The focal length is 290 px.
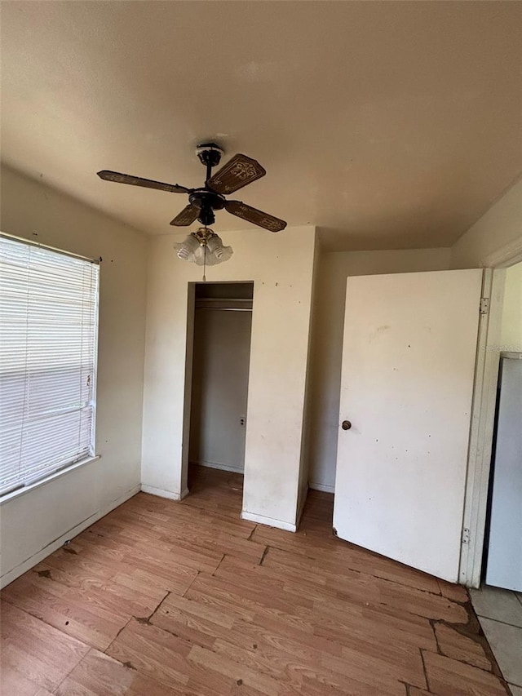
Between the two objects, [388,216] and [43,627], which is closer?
[43,627]

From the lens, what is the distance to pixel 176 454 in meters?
2.69

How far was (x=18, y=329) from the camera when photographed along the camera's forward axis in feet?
5.70

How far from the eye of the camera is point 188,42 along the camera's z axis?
866 mm

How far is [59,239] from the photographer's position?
1.95m

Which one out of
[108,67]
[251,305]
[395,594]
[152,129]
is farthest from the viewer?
[251,305]

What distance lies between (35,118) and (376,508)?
9.73 ft

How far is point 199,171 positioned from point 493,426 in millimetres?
2338

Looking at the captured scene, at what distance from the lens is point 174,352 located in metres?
2.66

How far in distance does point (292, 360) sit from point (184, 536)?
5.21 feet

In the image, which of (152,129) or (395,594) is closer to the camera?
(152,129)

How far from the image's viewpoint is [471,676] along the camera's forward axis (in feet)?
4.50

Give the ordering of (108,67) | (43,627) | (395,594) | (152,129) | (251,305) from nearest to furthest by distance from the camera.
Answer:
(108,67)
(152,129)
(43,627)
(395,594)
(251,305)

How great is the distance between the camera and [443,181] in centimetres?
154

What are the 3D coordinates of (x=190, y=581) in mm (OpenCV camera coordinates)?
(-443, 1463, 1817)

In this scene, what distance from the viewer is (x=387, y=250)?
2.81 metres

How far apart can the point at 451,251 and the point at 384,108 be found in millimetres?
2021

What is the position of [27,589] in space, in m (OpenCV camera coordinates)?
(-1.38, 1.42, 1.71)

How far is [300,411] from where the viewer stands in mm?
2295

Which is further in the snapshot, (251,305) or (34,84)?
(251,305)

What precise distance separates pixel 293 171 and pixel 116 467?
2.63 meters

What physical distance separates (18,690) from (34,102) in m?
2.43

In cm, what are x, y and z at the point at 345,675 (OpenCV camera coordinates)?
(39, 153, 135)
